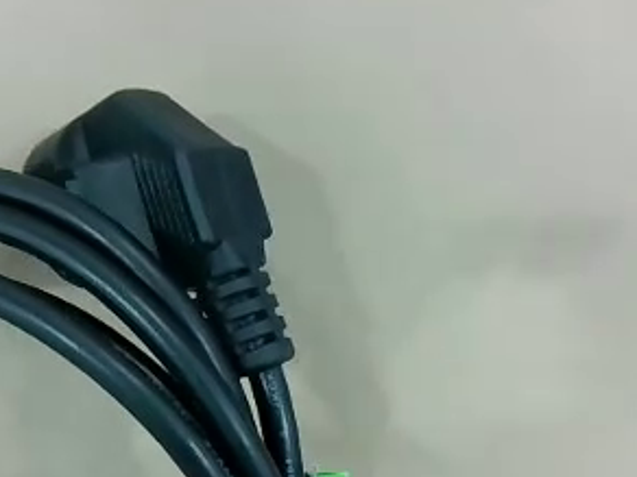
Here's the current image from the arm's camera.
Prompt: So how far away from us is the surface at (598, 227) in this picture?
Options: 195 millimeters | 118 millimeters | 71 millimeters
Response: 195 millimeters

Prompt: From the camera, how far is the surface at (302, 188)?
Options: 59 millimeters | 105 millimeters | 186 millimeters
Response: 186 millimeters

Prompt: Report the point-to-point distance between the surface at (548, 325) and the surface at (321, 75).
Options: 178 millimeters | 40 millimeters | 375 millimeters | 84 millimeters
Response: 84 millimeters

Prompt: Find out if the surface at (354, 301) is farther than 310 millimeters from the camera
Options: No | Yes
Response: No

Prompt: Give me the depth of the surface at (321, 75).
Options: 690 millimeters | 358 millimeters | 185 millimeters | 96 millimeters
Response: 185 millimeters

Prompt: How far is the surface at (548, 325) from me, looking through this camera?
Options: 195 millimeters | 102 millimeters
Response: 195 millimeters

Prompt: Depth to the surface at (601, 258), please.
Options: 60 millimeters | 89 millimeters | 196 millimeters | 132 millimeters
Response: 196 millimeters

